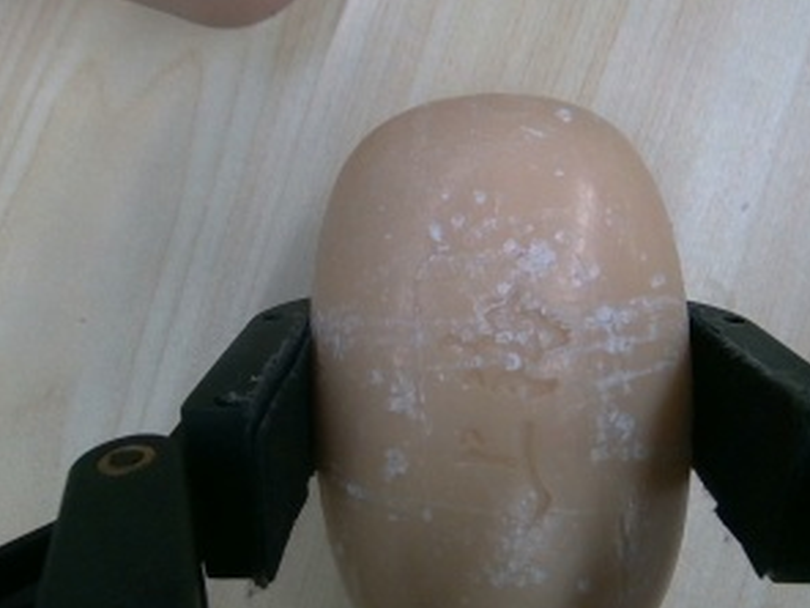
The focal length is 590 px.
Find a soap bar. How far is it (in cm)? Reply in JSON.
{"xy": [496, 299], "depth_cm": 7.2}
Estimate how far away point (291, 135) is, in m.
0.131
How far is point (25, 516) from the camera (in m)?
0.129
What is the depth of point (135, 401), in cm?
13.0
